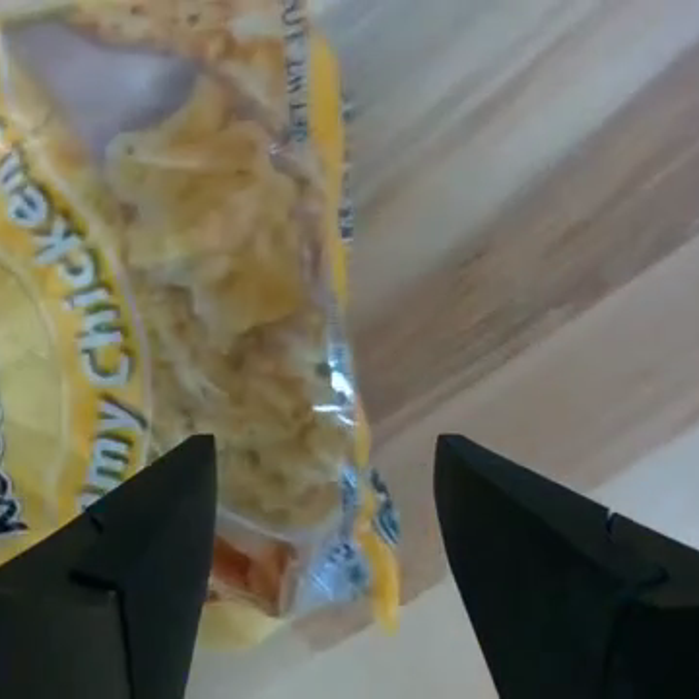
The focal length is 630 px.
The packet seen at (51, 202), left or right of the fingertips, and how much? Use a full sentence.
For the fingers to line up with the packet seen at (51, 202), the hand should shift 0.046 metres left.
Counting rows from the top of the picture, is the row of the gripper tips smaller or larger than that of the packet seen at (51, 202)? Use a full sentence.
The row number is larger for the gripper tips.
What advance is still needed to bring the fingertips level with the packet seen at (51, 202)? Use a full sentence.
The forward offset of the packet seen at (51, 202) from the gripper's fingertips along the gripper's axis is 0.012 metres.
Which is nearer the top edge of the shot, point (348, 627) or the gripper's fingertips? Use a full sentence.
The gripper's fingertips are closer to the top edge than point (348, 627).
